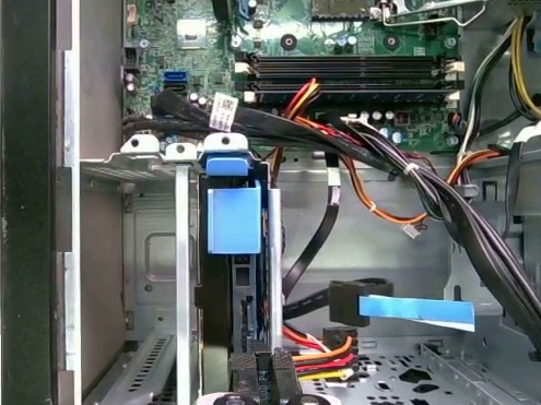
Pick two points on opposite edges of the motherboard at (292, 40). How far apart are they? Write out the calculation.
True size ≈ 24.2 cm
Endpoints: (125, 38), (458, 42)
Size in pixels = √((458 - 125)² + (42 - 38)²) = 333 px
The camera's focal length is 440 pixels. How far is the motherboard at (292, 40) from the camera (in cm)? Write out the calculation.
Distance = focal length · true size / size in pixels = 440 · 24.2 / 333 = 32.0 cm
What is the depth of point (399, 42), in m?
0.314
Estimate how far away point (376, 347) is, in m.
0.325
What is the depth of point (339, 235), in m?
0.330
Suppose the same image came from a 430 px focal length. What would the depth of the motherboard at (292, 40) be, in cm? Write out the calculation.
Distance = focal length · true size / size in pixels = 430 · 24.2 / 333 = 31.2 cm
